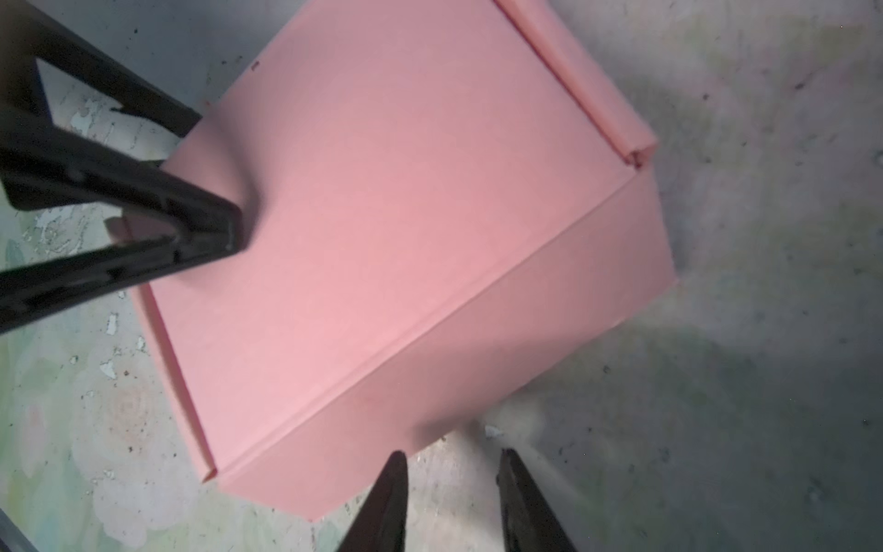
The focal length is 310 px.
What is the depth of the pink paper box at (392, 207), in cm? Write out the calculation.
Physical size: about 14.7 cm
Edges: (157, 361), (602, 72)
Apparent size = sqrt((602 - 157)^2 + (361 - 72)^2) = 531 px
Depth = focal length * physical size / apparent size = 310 * 14.7 / 531 = 8.6 cm
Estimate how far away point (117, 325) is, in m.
0.18
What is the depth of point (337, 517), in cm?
13.1
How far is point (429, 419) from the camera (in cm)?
10.2
